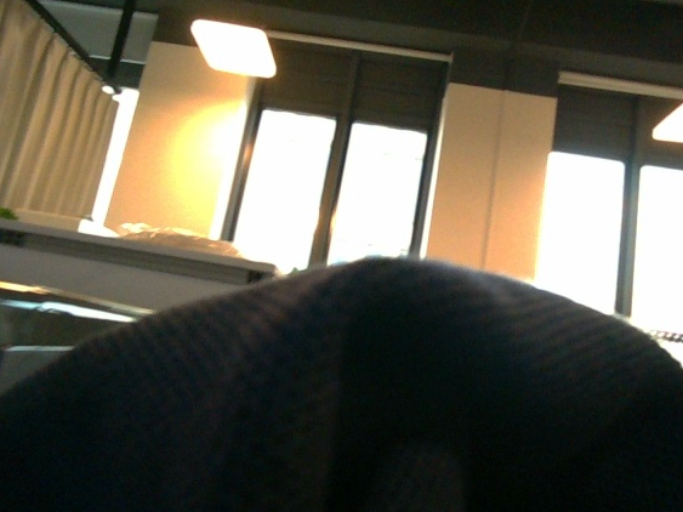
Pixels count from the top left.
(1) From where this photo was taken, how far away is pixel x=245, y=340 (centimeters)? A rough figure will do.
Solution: 7 centimeters
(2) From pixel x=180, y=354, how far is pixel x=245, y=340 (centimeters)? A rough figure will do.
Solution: 1 centimeter
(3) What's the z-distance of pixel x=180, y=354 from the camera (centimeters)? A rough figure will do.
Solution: 7 centimeters
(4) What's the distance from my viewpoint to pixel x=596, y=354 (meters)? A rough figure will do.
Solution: 0.07 meters
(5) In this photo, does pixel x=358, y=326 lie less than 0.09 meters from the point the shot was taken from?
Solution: Yes
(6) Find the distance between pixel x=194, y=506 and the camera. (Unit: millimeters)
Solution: 60 millimeters
